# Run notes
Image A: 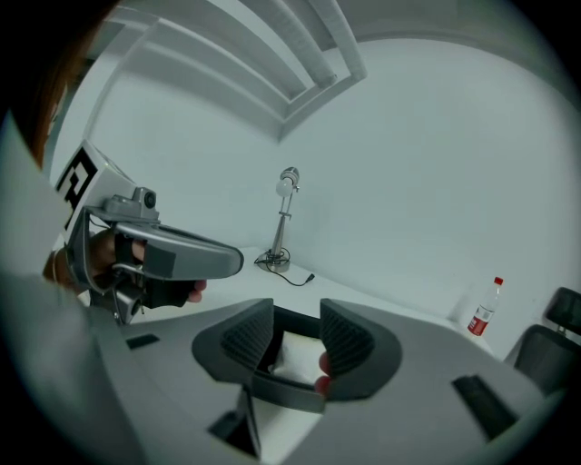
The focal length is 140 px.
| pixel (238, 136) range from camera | 60.1 centimetres |
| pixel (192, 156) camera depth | 47.3 centimetres |
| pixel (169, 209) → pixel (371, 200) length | 83.5 centimetres |
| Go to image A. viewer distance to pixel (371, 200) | 50.7 centimetres |
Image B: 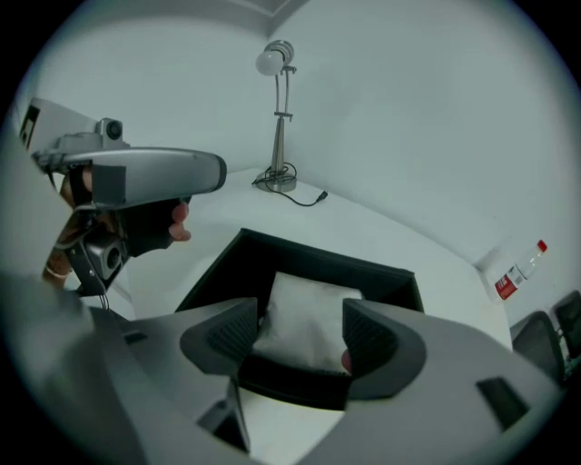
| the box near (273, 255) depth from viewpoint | 14.3 centimetres |
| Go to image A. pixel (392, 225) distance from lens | 46.1 centimetres |
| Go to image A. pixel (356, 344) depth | 6.3 centimetres |
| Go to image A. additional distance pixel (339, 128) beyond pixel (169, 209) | 12.0 centimetres |
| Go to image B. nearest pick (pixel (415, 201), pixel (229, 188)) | pixel (415, 201) |
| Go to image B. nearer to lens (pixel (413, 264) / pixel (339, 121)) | pixel (413, 264) |
